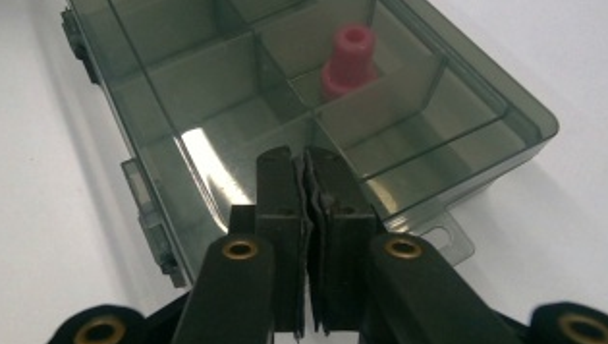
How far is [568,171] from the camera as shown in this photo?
19.7 centimetres

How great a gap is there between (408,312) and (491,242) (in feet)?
0.443

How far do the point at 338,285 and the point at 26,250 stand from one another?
15.2cm

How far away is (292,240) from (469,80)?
122 mm

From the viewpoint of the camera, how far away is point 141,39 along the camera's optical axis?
20.0 cm

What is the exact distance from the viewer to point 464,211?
0.185 meters

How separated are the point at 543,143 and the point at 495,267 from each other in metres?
0.054

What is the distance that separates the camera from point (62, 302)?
0.158 meters

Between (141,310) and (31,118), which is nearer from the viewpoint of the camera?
(141,310)

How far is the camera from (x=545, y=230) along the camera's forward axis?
0.601 ft

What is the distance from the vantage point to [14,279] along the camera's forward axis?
0.162m

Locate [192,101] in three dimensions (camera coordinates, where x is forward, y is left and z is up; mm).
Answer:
(184, 51, 32)

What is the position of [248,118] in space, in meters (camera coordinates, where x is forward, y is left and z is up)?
(0.201, 0.027, 0.026)

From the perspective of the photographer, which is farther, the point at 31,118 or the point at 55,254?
the point at 31,118

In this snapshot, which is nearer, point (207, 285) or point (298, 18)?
point (207, 285)

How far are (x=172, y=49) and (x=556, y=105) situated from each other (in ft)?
0.636

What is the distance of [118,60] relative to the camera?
0.159 m

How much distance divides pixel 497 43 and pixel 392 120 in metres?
0.083

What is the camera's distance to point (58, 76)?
0.213 m

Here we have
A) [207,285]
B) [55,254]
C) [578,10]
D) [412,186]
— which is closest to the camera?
[207,285]

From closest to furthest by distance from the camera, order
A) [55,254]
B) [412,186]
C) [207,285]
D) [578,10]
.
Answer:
[207,285]
[412,186]
[55,254]
[578,10]

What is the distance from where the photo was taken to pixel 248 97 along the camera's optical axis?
0.203 m

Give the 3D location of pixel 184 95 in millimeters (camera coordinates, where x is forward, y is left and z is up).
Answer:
(178, 53, 33)
